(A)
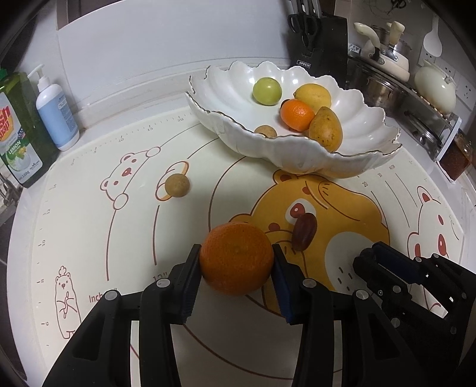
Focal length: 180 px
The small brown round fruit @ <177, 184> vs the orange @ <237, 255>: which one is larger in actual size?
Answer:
orange
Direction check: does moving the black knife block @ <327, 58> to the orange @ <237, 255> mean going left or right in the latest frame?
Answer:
left
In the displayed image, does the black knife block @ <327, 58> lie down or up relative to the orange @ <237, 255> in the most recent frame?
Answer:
up
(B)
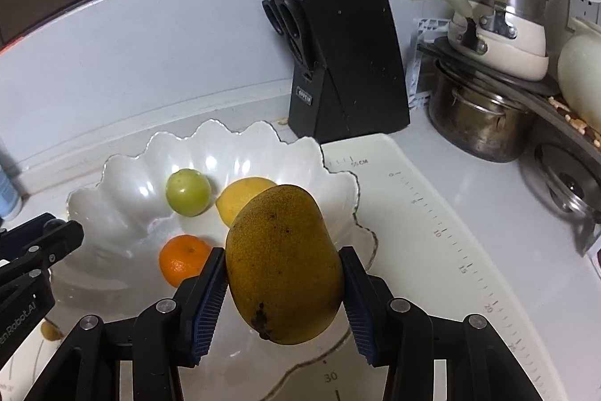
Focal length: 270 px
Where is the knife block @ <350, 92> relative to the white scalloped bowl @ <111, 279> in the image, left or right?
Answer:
right
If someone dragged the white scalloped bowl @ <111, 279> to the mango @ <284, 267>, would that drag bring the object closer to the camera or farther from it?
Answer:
closer
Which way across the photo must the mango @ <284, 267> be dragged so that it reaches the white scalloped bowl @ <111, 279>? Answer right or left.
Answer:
left
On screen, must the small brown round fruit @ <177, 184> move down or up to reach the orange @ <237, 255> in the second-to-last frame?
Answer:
down
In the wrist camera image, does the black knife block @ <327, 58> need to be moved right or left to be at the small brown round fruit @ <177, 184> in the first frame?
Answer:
left
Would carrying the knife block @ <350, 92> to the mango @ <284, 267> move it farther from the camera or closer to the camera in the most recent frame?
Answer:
closer
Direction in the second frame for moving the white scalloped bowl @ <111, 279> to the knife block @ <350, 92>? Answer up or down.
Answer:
up
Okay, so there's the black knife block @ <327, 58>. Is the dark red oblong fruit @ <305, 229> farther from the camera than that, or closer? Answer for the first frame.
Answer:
closer
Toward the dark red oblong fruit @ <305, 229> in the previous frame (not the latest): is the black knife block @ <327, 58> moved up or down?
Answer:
down
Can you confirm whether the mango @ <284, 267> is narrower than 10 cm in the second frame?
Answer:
Yes
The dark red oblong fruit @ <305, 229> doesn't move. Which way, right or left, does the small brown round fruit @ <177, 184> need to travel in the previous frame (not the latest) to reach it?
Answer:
right
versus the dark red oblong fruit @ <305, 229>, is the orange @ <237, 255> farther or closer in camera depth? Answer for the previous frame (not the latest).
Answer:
closer
